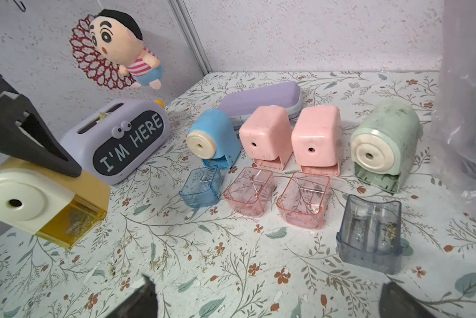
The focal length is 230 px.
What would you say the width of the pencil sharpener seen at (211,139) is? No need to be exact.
9cm
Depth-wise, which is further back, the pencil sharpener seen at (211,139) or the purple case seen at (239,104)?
the purple case
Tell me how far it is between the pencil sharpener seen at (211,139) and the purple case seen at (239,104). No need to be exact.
13cm
